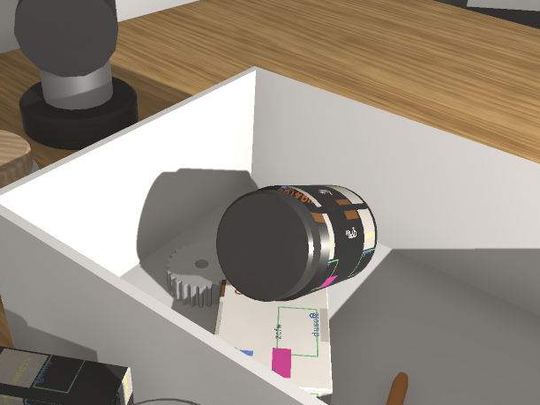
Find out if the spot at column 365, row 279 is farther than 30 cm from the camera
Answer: yes
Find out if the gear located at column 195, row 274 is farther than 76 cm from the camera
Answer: no
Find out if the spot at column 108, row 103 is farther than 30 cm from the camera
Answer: yes
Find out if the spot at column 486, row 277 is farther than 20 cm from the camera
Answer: yes
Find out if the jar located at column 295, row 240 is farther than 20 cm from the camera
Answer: yes
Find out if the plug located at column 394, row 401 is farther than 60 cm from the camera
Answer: no
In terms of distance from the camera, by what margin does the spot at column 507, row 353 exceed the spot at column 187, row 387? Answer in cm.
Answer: ~13.2 cm
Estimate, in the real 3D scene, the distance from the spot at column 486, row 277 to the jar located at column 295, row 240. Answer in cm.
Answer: ~19.4 cm
